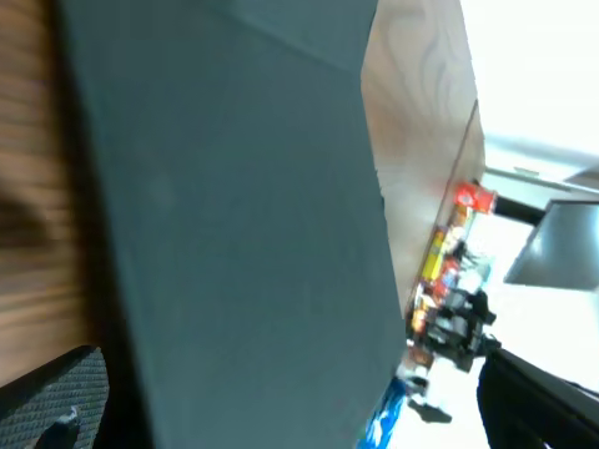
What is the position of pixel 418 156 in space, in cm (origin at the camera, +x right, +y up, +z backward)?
(15.1, 8.6, -51.8)

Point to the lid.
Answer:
[237,225]

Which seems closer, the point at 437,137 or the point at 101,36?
the point at 101,36

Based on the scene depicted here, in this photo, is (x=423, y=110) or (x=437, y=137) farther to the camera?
(x=437, y=137)

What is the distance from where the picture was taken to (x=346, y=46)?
234mm

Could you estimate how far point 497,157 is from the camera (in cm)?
119.1

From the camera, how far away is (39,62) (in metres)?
0.093

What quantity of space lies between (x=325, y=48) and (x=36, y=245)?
0.167 m

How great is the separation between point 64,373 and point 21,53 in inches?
2.81

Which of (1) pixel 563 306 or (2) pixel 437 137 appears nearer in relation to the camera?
(2) pixel 437 137

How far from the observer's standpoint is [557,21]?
52.1 cm

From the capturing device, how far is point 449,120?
644mm

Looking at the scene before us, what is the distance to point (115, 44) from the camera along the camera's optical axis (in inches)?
4.27

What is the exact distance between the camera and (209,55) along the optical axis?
0.460 ft

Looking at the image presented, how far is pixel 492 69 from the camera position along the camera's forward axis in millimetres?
693

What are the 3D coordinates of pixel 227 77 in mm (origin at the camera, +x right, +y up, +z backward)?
(-27, 55, -151)

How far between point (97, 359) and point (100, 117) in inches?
2.53

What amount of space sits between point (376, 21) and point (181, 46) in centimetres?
17.6
